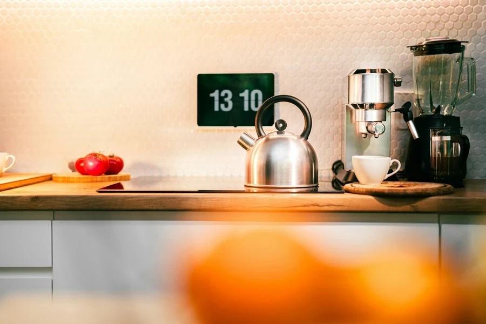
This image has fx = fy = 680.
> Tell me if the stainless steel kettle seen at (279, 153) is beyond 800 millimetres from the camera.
yes
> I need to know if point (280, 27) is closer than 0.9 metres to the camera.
no
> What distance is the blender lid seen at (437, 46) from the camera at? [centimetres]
183.9 centimetres
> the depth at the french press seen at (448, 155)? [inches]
68.3 inches
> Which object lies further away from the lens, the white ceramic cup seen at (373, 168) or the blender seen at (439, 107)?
the blender
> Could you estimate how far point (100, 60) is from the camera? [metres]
2.081 metres
